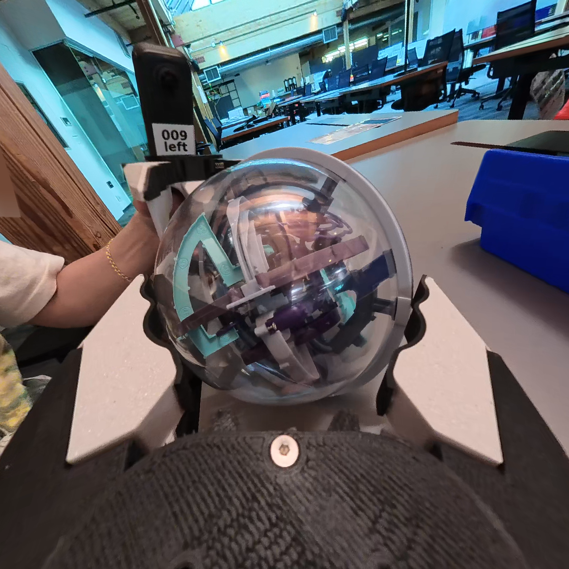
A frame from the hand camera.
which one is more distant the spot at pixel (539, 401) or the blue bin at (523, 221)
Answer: blue bin at (523, 221)
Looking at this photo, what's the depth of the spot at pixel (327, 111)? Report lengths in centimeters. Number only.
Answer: 481.9
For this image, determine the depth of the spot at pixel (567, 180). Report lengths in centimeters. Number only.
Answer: 16.3
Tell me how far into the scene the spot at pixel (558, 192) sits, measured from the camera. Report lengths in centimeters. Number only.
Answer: 17.1
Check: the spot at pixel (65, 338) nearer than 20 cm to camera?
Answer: no
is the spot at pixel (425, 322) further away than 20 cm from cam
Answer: no
